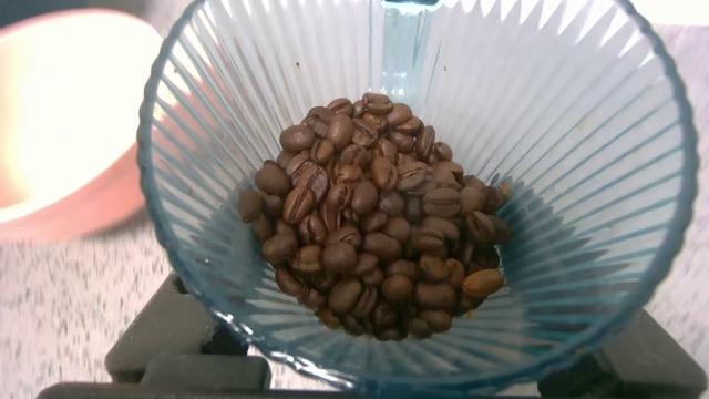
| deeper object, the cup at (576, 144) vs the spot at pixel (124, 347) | The cup at (576, 144). |
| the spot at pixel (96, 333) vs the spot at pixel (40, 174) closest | The spot at pixel (96, 333). |
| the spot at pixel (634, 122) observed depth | 9.7 centimetres. |
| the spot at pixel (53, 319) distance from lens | 20.3 centimetres. |
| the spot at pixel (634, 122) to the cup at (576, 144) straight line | 1.8 centimetres. |
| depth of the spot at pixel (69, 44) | 23.2 centimetres. |
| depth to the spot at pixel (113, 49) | 23.5 centimetres. |
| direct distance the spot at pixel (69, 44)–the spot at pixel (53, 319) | 17.3 centimetres. |
